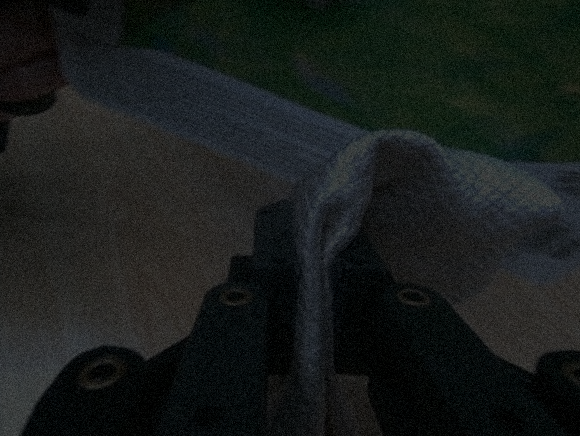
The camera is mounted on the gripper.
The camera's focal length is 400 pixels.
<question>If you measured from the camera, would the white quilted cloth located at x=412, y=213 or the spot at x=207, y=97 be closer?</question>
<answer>The white quilted cloth located at x=412, y=213</answer>
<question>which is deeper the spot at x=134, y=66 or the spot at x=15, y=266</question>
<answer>The spot at x=15, y=266</answer>
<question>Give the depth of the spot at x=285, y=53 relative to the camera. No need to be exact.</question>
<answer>Approximately 106 mm</answer>
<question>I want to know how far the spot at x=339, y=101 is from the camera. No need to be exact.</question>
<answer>Approximately 110 mm</answer>
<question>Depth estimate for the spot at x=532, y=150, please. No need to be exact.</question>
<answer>Approximately 98 mm</answer>
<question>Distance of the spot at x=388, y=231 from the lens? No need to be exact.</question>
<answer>Approximately 101 mm</answer>
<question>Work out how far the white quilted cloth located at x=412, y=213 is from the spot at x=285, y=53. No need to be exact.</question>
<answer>Approximately 53 mm</answer>
